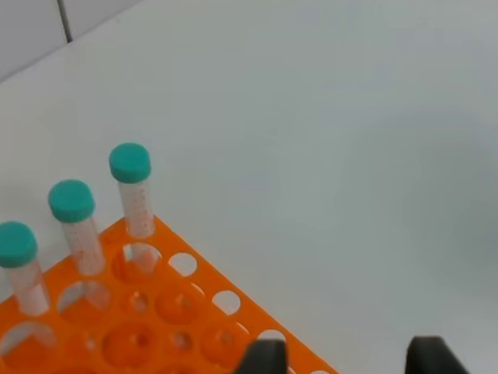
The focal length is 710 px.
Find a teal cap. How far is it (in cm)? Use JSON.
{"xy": [69, 197], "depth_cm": 34.5}
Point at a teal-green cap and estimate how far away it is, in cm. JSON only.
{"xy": [129, 158], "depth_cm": 35.9}
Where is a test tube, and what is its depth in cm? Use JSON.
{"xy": [12, 246], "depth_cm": 32.8}
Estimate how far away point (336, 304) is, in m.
0.445
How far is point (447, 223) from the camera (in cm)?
49.5
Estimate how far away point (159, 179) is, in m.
0.483
